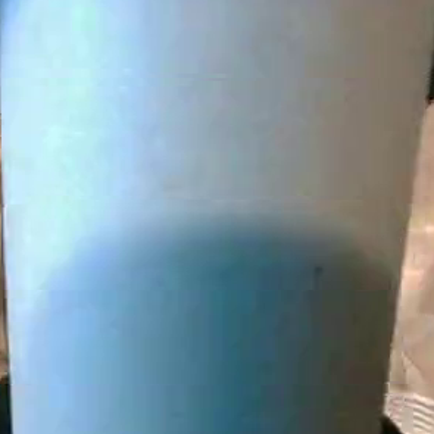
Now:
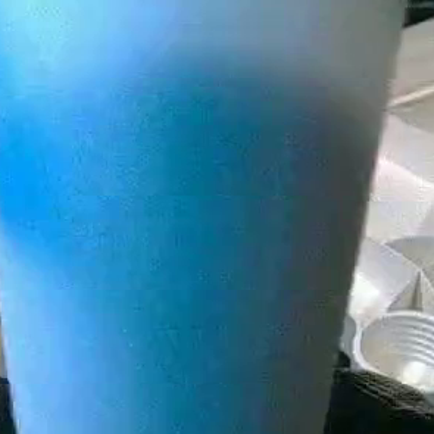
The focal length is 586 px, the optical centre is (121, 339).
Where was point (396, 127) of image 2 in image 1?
hidden
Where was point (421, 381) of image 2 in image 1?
out of view
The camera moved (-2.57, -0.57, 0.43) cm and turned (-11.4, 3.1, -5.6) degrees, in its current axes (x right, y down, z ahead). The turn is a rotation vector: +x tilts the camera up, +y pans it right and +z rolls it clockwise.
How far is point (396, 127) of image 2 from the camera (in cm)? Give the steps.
Match in image 1: hidden, so can't triangulate
Estimated depth ≈ 46.8 cm
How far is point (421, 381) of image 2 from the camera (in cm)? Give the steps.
Match in image 1: out of view, so can't triangulate
Estimated depth ≈ 26.1 cm
